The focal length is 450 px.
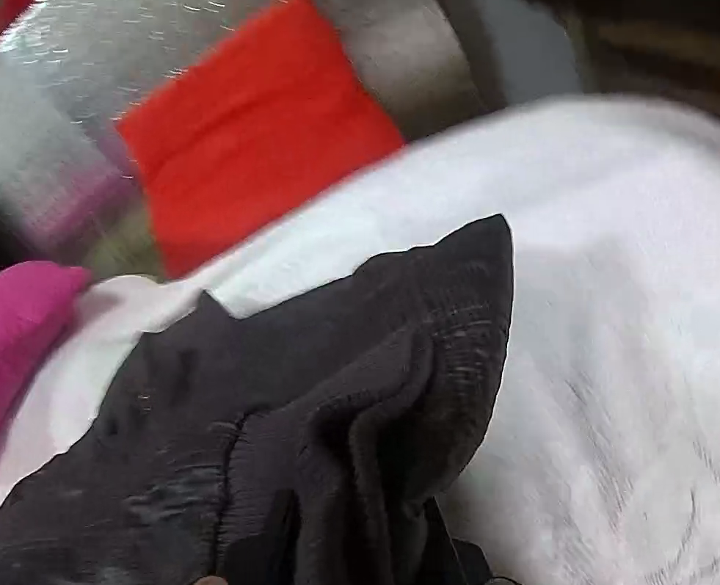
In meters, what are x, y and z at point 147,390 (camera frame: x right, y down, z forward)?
(-0.175, 0.075, 0.336)

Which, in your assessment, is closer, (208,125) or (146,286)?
(146,286)

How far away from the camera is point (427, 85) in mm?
761

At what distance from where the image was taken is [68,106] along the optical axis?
27.26 inches

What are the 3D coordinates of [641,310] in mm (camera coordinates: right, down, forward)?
(145, 3, 201)

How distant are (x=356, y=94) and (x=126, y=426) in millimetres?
533

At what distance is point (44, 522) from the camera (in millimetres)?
227

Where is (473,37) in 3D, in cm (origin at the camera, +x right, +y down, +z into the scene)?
(21.1, -49.7, 74.4)

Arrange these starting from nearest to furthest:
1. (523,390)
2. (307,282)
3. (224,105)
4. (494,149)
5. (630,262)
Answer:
(523,390)
(630,262)
(307,282)
(494,149)
(224,105)

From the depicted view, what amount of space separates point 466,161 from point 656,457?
0.356 meters

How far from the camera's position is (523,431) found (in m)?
0.183

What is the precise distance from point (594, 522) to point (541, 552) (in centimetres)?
2.4

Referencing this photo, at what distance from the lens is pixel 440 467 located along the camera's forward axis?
0.362 feet

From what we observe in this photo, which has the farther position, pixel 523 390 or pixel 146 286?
pixel 146 286

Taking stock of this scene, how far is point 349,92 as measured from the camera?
0.620 metres

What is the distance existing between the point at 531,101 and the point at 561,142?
0.527 metres

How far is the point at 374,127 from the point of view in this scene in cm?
61.2

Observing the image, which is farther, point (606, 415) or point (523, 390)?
point (523, 390)

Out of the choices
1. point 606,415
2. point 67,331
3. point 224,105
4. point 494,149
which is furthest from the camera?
point 224,105

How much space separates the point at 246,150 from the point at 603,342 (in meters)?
0.558

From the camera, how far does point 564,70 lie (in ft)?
2.577

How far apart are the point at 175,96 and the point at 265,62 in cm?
17.0

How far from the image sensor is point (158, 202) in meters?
0.668
